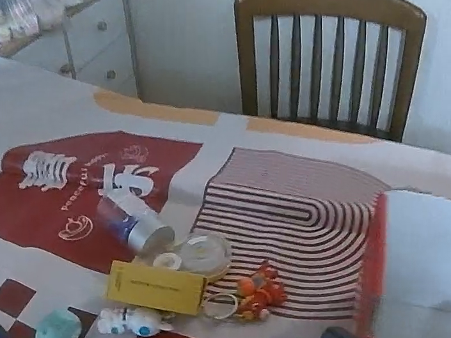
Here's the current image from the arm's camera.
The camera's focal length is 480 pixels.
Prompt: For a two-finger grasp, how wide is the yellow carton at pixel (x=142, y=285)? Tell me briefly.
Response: Something like 3.0 centimetres.

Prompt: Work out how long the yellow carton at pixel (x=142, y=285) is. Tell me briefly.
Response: close to 7.1 centimetres

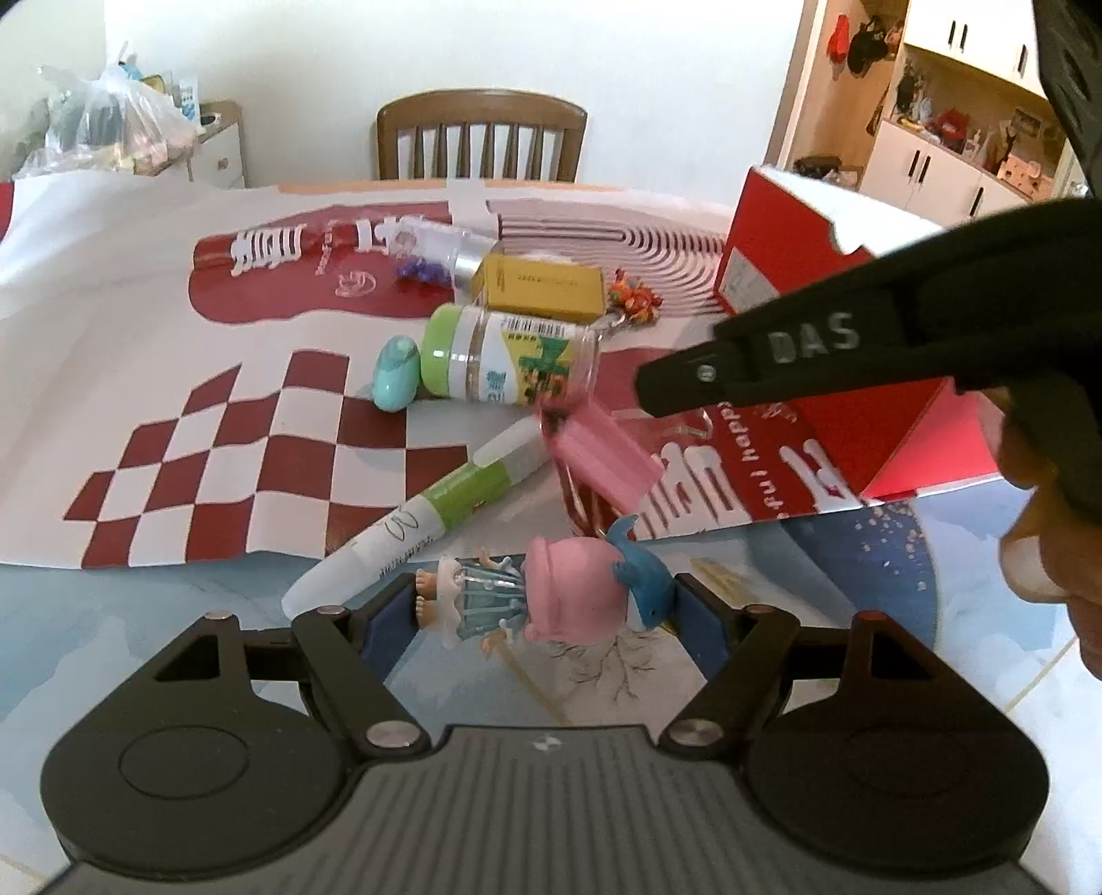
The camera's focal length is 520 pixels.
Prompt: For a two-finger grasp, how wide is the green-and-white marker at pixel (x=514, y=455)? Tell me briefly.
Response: Something like 1.7 centimetres.

